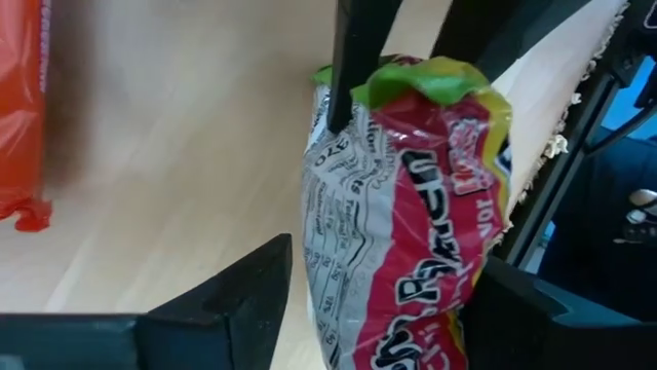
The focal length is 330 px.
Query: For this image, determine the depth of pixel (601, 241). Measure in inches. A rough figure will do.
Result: Depth: 23 inches.
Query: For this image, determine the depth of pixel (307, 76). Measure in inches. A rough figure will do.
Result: Depth: 6 inches.
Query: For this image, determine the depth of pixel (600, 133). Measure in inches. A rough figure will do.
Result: Depth: 8 inches.
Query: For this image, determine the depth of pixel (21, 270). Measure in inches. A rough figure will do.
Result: Depth: 5 inches.
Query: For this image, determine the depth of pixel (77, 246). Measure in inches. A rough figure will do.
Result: Depth: 5 inches.
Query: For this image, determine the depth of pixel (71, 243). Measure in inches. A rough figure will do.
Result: Depth: 5 inches.
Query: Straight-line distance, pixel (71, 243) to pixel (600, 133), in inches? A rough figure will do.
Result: Approximately 11 inches.
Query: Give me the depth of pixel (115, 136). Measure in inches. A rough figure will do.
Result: About 5 inches from the camera.
